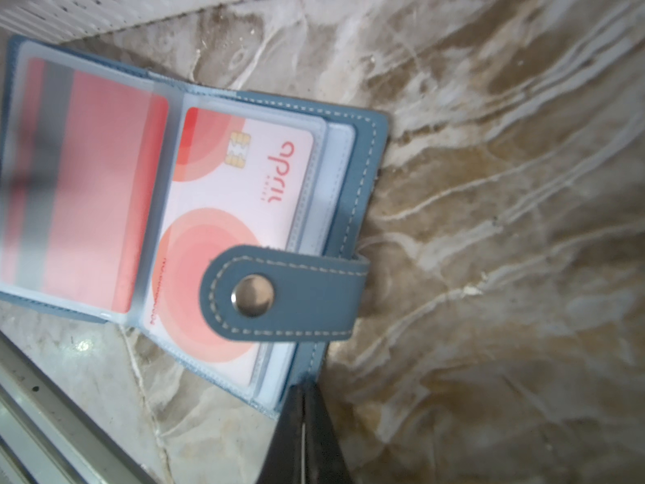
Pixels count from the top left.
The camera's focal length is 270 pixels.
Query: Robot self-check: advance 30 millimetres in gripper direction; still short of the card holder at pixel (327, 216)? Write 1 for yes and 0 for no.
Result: 0
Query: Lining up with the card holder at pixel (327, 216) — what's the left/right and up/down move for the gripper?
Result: 9 millimetres right / 56 millimetres up.
